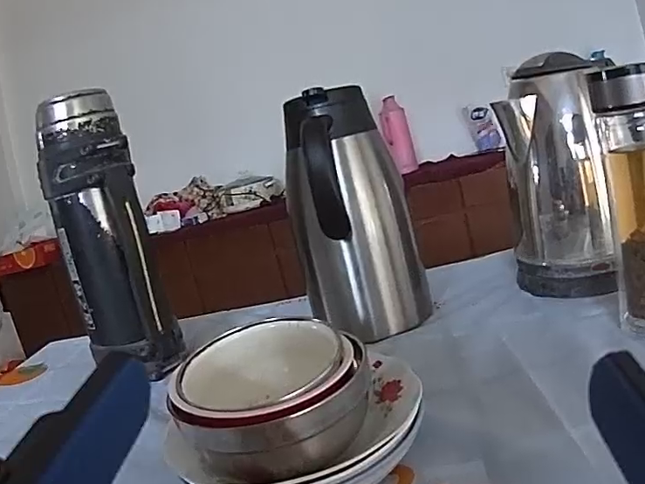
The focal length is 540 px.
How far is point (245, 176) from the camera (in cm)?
264.8
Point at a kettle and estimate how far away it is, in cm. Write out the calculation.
Location: (345, 191)
Opposite edges: (292, 227), (405, 199)
Span in the image = sqrt((405 - 292)^2 + (227 - 199)^2) = 116 px
Actual span: about 12.1 cm
Depth = focal length * actual span / span in the image = 540 * 12.1 / 116 = 56.3 cm
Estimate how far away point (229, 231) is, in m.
2.283
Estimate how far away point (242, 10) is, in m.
2.546
